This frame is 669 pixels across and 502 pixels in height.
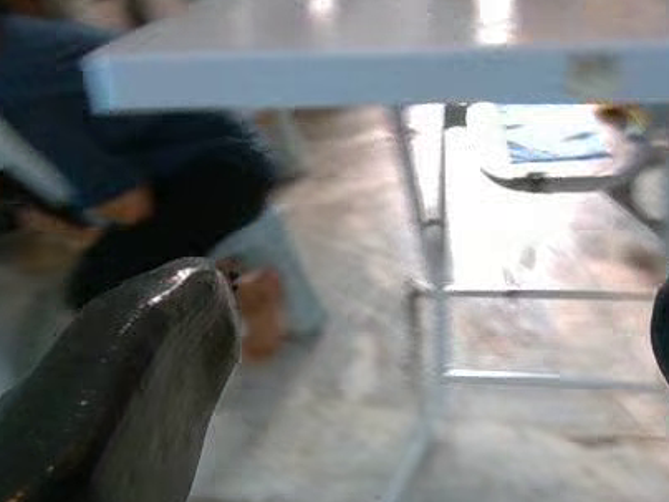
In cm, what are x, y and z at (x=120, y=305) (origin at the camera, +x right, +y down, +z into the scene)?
(-2.4, 0.6, 8.0)

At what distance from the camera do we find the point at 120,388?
6.8 cm

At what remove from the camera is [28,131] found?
37.84 inches

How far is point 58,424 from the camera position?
6.3 cm

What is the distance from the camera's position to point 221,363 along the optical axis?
3.94 inches

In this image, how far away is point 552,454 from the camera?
1.01 metres

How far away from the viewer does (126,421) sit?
67mm

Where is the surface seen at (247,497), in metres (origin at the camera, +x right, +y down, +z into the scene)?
(-0.129, 0.372, 1.037)

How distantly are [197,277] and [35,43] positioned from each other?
968 millimetres

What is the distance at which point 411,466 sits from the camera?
102.7 cm

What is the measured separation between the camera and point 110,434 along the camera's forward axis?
0.06 meters

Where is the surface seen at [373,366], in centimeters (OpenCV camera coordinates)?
(7.1, 20.9, 122.3)

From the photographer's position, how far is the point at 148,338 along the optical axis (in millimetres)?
76
